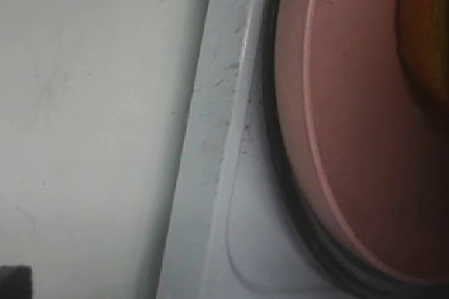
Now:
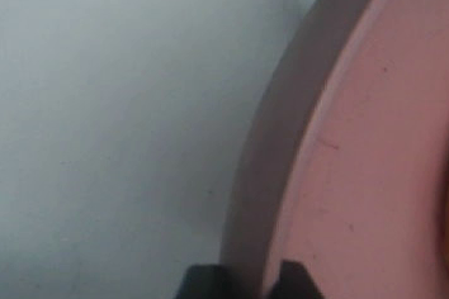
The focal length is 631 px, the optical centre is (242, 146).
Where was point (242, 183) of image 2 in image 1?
moved
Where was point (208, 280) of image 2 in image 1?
on the gripper
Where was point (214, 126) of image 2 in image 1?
out of view
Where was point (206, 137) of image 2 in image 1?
out of view
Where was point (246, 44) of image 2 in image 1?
out of view
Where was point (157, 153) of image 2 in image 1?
out of view
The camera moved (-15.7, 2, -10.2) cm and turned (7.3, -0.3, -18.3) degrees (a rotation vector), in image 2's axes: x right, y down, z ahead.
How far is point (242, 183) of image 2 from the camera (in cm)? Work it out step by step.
Same point in image 1: it moved, so can't triangulate
Depth by eye ≈ 11.1 cm
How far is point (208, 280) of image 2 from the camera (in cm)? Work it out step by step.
Same point in image 1: it moves with the camera, so can't triangulate
Depth by eye ≈ 10.7 cm
